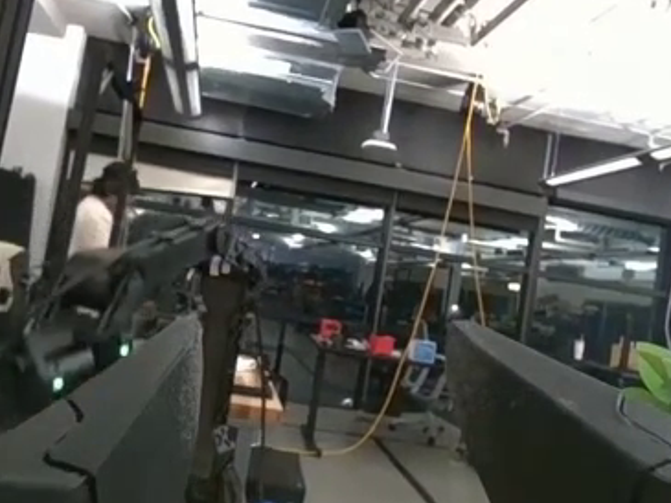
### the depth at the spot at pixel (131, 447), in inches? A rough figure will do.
3 inches

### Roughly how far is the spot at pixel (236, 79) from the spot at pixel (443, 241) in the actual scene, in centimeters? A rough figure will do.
212 centimeters

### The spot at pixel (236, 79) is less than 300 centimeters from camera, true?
no

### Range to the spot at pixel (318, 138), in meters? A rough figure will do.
5.00 meters

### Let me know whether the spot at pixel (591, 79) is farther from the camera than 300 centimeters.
yes

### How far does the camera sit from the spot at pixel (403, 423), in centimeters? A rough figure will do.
487 centimeters

